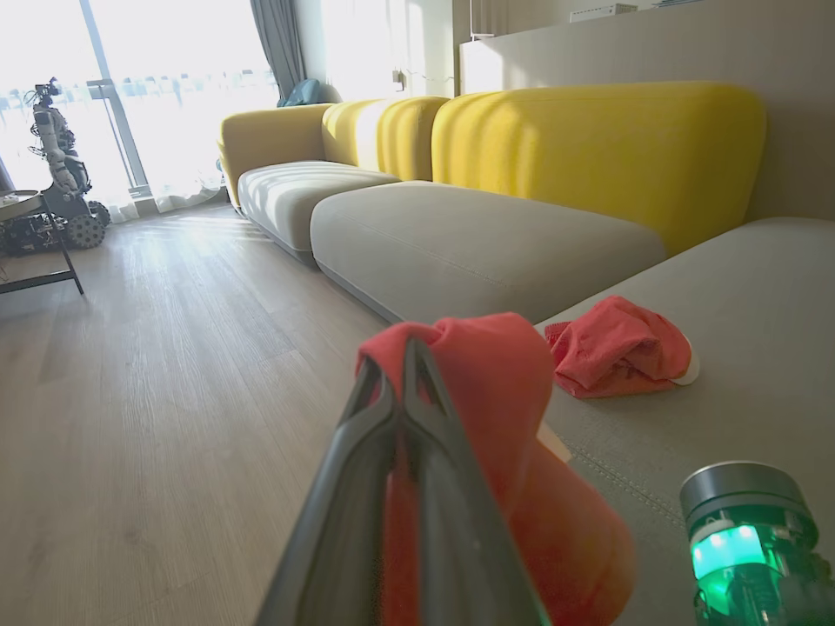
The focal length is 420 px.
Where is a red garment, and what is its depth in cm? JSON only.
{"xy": [619, 349], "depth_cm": 43.8}
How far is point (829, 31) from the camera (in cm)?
90.7
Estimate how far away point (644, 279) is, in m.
0.761
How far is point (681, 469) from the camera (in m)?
0.411
